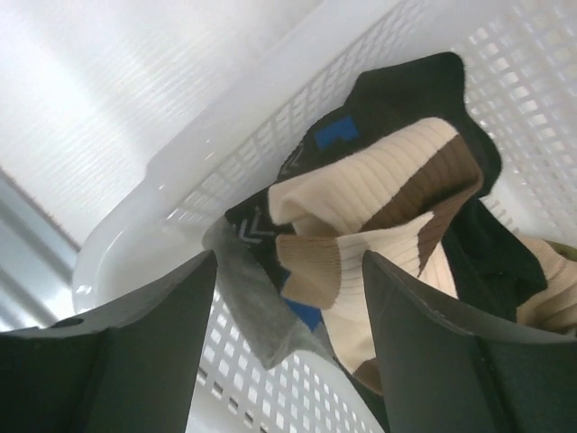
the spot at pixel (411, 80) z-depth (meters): 0.20
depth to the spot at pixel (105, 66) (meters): 0.21
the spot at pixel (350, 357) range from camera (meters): 0.20
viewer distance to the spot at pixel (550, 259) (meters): 0.24
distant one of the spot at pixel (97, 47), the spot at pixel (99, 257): spot at pixel (97, 47)
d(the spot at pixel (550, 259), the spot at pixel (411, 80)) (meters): 0.16
